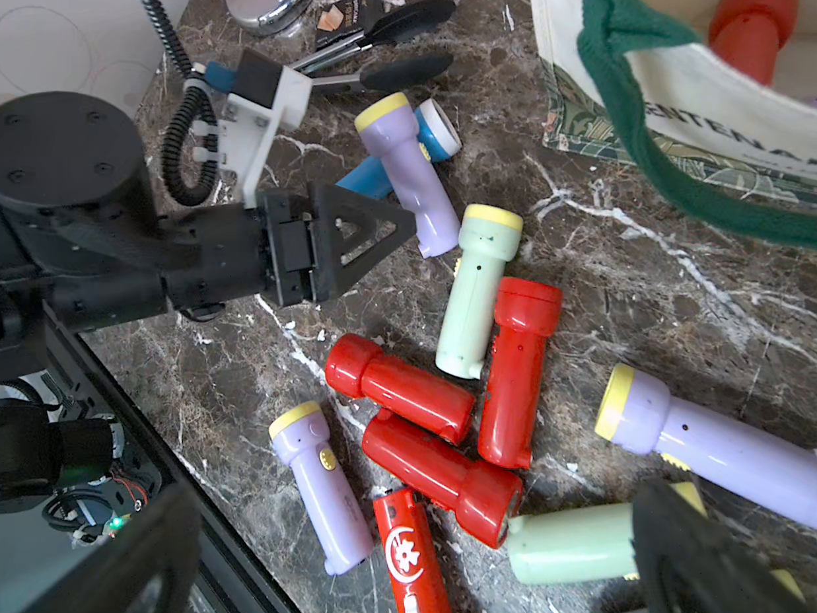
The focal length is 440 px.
whats the distance to the red flashlight at column 528, row 304 from the gripper fingers
Reply in plain English. Distance from the fingertips to the red flashlight at column 528, row 304: 8.8 inches.
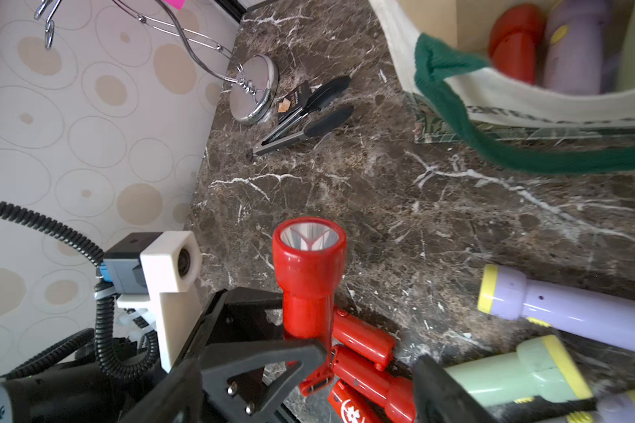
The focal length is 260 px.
whats the distance to the plain red flashlight at column 309, row 239 from the gripper fingers
Reply in plain English. Distance from the fingertips to the plain red flashlight at column 309, row 239: 3.1 inches.
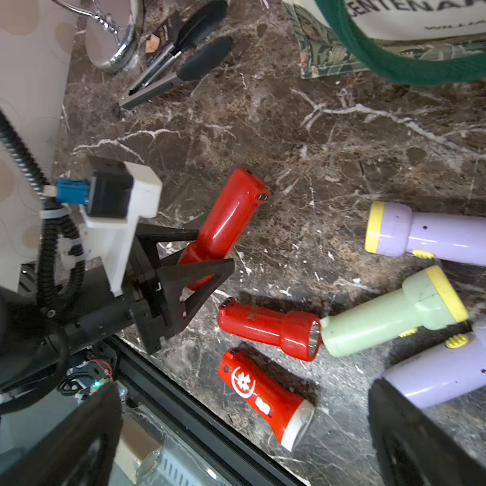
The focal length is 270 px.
whats the distance to the red flashlight at column 284, row 409 from the gripper fingers
Reply in plain English. Distance from the fingertips to the red flashlight at column 284, row 409: 8.7 inches.
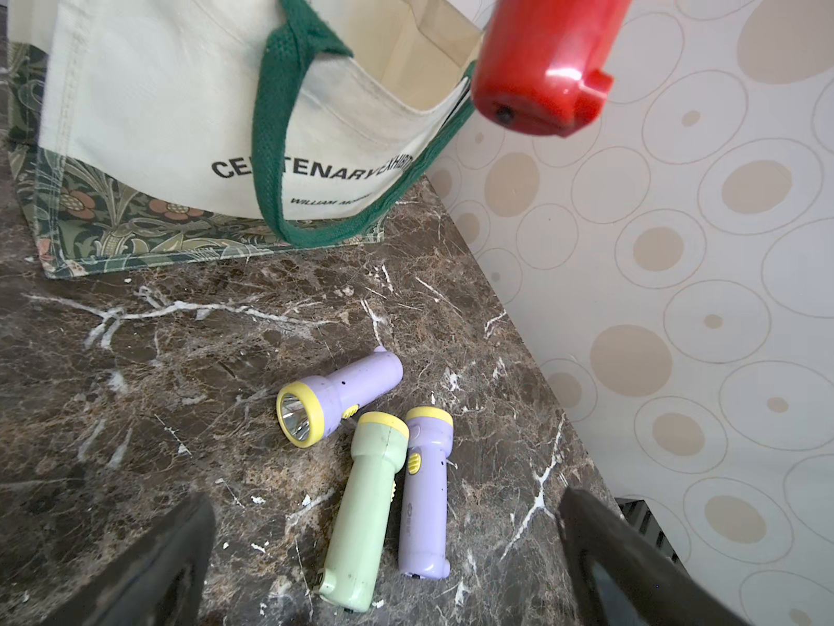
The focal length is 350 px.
whats the distance to the green handle at column 305, row 37 from the gripper fingers
Reply in plain English. Distance from the fingertips to the green handle at column 305, row 37: 6.4 inches.
